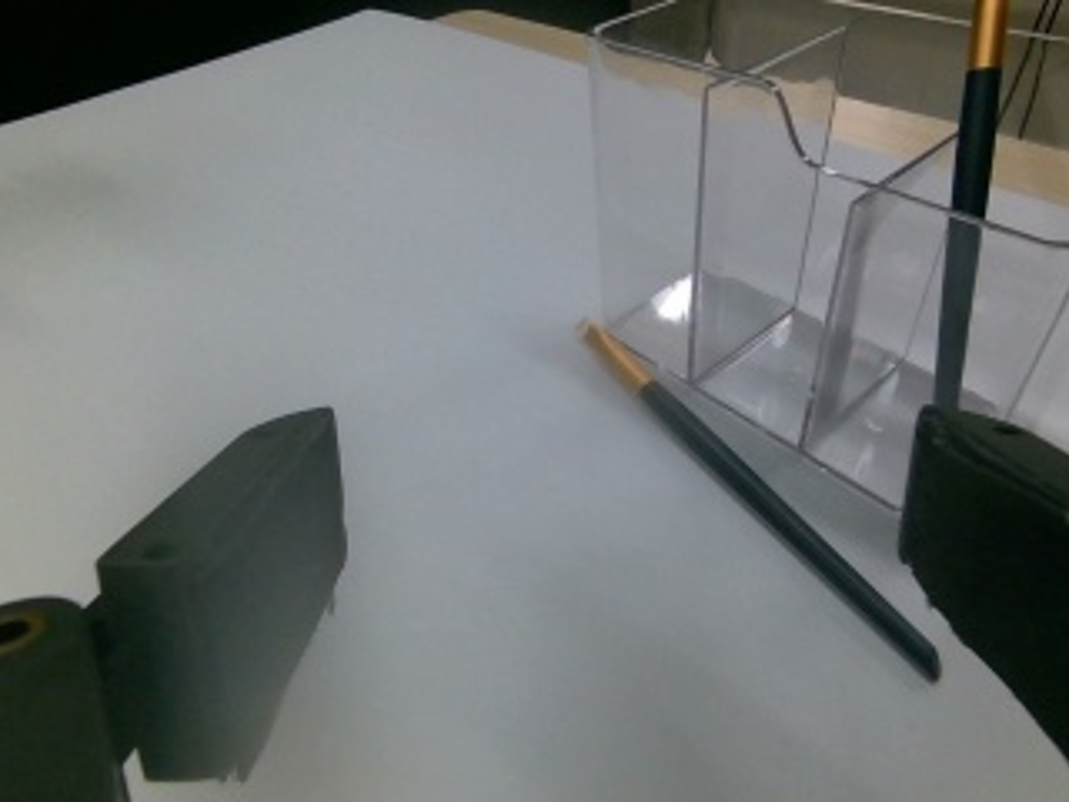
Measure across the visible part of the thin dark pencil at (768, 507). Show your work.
Physical size ≈ 14.3 cm
Edges: (585, 329), (938, 671)
Apparent size = √((938 - 585)² + (671 - 329)²) = 492 px
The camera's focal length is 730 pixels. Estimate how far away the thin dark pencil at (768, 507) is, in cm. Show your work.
Depth = focal length × physical size / apparent size = 730 × 14.3 / 492 = 21.2 cm
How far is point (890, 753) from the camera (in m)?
0.149
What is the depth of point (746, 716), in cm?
15.7
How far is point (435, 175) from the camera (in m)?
0.360
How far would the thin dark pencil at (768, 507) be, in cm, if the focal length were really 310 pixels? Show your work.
Depth = focal length × physical size / apparent size = 310 × 14.3 / 492 = 9.0 cm
